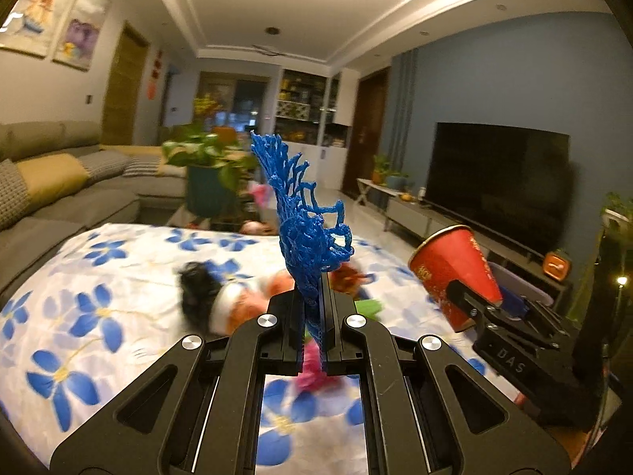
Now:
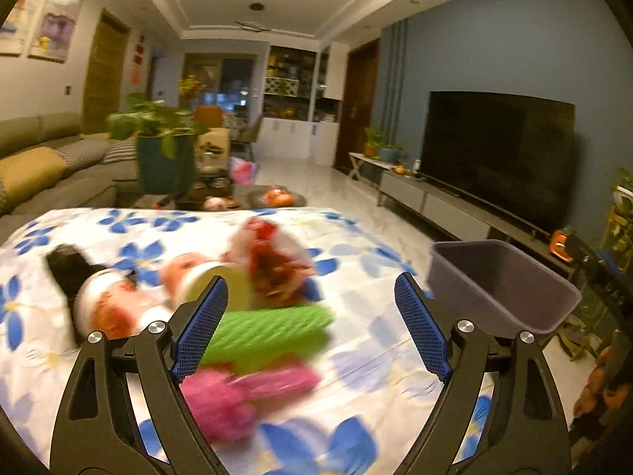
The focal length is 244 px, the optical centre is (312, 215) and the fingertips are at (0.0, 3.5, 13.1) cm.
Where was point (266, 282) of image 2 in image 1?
[341, 286]
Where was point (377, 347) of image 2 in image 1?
[407, 324]
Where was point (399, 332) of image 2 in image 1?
[419, 317]
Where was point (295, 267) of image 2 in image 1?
[359, 276]
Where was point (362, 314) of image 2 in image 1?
[396, 306]
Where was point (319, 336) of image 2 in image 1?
[373, 318]
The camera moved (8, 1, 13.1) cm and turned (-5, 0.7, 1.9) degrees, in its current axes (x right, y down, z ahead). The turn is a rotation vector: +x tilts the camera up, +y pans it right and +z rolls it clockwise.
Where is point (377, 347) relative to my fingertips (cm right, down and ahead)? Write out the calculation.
Same point in image 1: (407, 324)
Lens distortion: too large to triangulate
Depth ~ 17.8 cm
Right of the camera ~ 5.5 cm
Down from the camera ~ 11.2 cm
From the fingertips = (right, down, depth) - fingertips = (5.5, 11.2, 17.8) - (0.0, 3.5, 13.1) = (5.5, 7.7, 4.7) cm
Would the fingertips close on that exact spot? no
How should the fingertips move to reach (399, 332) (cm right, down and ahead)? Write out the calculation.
Same point in image 1: (419, 317)
Lens distortion: too large to triangulate
Depth ~ 19.6 cm
Right of the camera ~ 8.0 cm
Down from the camera ~ 10.8 cm
From the fingertips = (right, down, depth) - fingertips = (8.0, 10.8, 19.6) - (0.0, 3.5, 13.1) = (8.0, 7.3, 6.5) cm
Would the fingertips close on that exact spot? no
